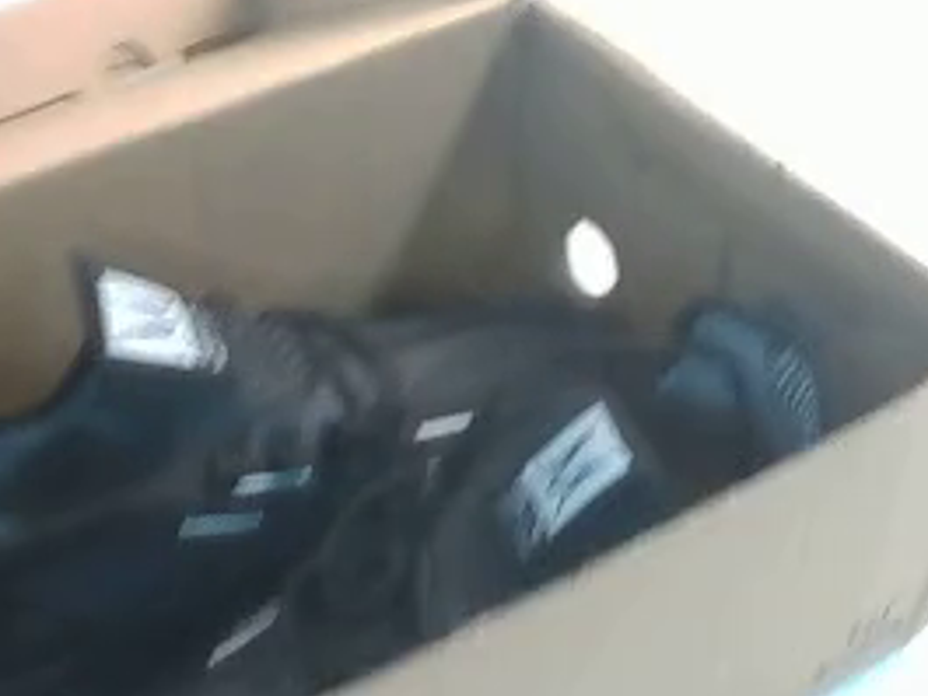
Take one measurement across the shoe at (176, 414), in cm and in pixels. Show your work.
Physical span ≈ 10.2 cm
Edges: (77, 276), (290, 572)
Apparent span = √((290 - 77)² + (572 - 276)²) = 365 px
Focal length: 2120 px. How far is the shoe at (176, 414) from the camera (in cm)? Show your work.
Depth = focal length × physical span / apparent span = 2120 × 10.2 / 365 = 59.2 cm
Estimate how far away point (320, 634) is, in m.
0.571
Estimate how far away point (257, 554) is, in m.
0.592
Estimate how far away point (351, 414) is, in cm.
60.8
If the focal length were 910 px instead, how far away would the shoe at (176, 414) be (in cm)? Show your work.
Depth = focal length × physical span / apparent span = 910 × 10.2 / 365 = 25.4 cm
